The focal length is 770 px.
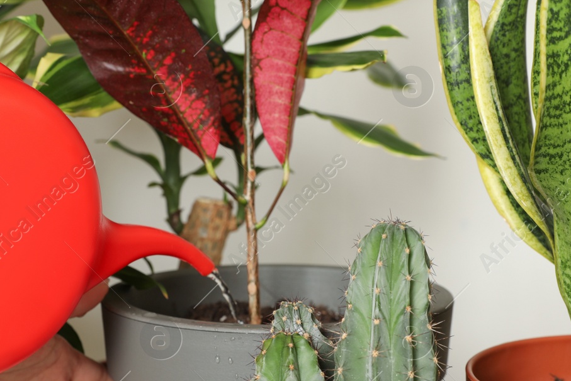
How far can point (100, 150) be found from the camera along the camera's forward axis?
107cm

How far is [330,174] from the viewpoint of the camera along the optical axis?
40.9 inches

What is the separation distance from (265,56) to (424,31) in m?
0.46

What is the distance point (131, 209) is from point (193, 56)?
0.50 m

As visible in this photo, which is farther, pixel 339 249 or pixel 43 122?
pixel 339 249

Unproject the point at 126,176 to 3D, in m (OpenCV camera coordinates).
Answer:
(-0.23, -0.02, 1.10)

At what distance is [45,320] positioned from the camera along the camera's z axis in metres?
0.50

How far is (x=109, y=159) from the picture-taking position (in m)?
1.08

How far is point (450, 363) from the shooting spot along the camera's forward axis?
104cm

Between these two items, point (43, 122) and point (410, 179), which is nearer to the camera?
point (43, 122)

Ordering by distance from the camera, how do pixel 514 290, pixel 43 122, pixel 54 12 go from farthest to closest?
1. pixel 514 290
2. pixel 54 12
3. pixel 43 122

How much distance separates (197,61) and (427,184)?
1.54ft

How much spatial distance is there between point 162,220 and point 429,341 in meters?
0.66

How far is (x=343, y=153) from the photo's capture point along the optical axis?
3.45 ft

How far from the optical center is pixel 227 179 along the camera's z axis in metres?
1.10

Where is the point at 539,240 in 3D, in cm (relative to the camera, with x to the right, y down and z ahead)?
(19, 4, 58)

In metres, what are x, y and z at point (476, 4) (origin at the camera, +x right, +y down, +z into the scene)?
(0.13, -0.12, 0.51)

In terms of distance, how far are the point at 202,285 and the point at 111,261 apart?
0.24 m

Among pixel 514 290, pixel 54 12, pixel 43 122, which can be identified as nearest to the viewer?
pixel 43 122

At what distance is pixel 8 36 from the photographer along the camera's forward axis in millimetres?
720

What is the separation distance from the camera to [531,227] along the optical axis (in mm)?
574

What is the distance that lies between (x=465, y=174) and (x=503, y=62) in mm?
457

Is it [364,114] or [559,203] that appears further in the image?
[364,114]
